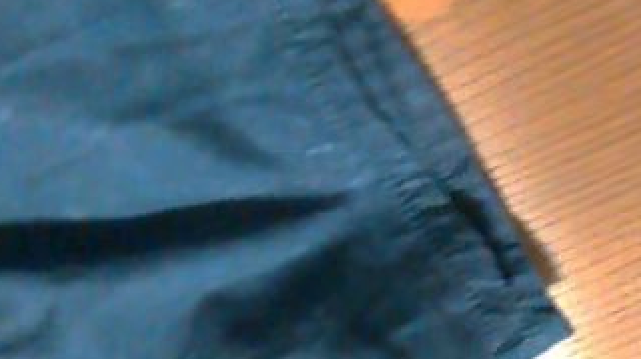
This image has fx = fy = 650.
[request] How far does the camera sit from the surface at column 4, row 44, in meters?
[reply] about 0.189 m
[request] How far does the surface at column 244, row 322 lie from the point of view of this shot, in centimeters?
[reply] about 22.0 cm
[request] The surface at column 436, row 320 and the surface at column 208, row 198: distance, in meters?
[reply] about 0.086 m
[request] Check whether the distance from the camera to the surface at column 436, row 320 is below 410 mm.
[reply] yes
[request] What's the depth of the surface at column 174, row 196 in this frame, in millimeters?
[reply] about 205 mm
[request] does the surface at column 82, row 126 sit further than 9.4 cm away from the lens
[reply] yes
